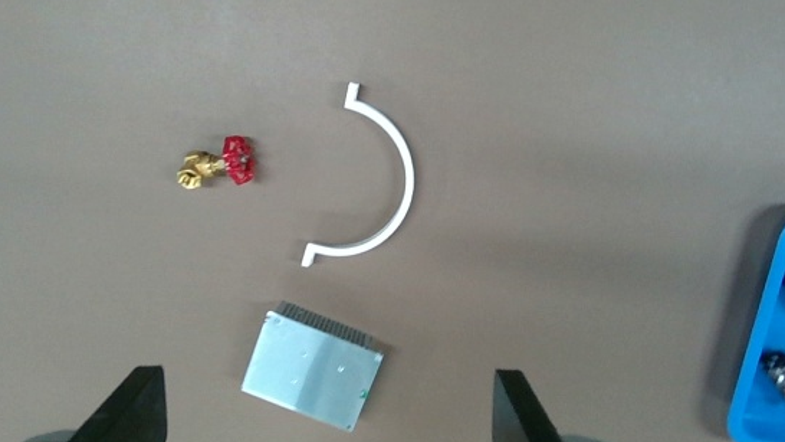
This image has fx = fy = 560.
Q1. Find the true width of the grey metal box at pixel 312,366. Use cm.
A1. 12.9 centimetres

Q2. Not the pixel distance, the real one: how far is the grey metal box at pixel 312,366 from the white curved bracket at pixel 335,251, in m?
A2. 0.127 metres

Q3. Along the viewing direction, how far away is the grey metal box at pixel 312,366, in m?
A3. 0.594 metres

